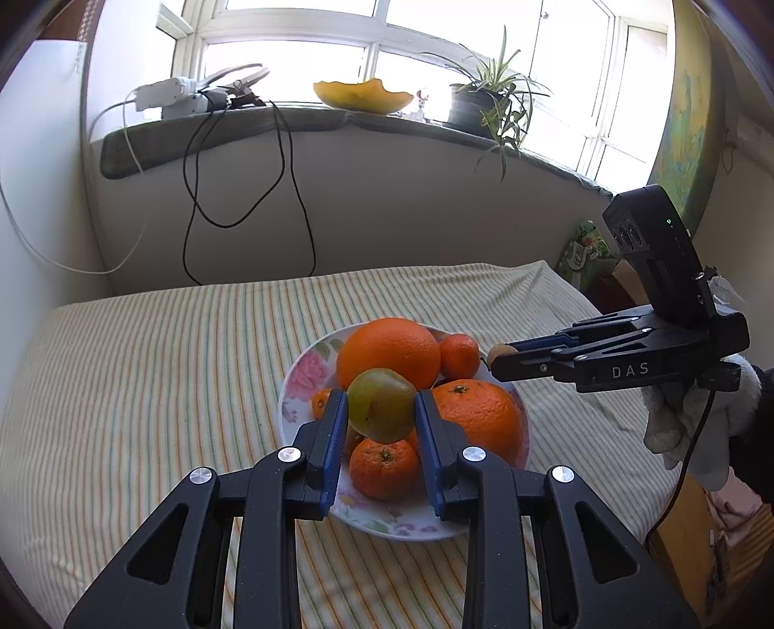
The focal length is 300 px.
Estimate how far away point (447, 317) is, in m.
0.33
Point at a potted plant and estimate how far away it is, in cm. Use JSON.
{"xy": [493, 105], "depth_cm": 40.6}
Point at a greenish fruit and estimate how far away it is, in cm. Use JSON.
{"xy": [380, 396], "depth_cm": 11.4}
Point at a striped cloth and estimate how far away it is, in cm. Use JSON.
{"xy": [133, 392], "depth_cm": 18.1}
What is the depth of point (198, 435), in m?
0.17
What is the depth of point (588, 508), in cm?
4.8
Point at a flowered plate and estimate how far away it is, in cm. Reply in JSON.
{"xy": [407, 518], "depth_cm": 13.7}
